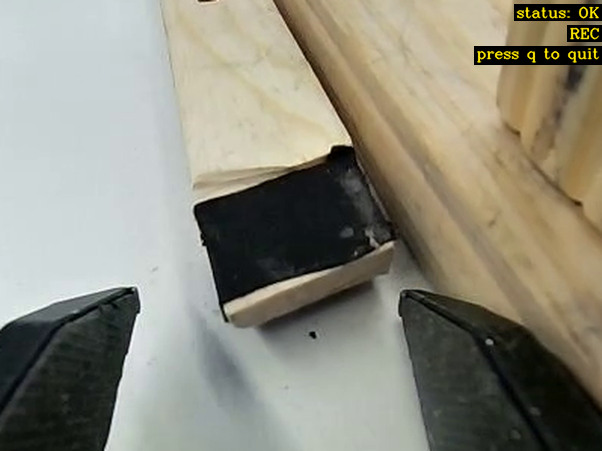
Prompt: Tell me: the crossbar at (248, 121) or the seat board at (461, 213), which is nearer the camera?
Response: seat board

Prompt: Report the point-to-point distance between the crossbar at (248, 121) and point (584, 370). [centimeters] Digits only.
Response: 8.1

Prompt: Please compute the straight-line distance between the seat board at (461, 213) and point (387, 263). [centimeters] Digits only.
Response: 1.7

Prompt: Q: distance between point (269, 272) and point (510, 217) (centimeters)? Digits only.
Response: 4.3

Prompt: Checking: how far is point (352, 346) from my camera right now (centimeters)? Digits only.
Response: 9.7

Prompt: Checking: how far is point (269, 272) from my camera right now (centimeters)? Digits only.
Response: 8.6

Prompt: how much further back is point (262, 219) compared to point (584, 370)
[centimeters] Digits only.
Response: 3.2

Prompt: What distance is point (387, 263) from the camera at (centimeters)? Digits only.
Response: 9.2

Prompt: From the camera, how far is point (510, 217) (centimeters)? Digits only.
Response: 7.9

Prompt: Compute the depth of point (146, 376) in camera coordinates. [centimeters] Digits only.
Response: 9.6

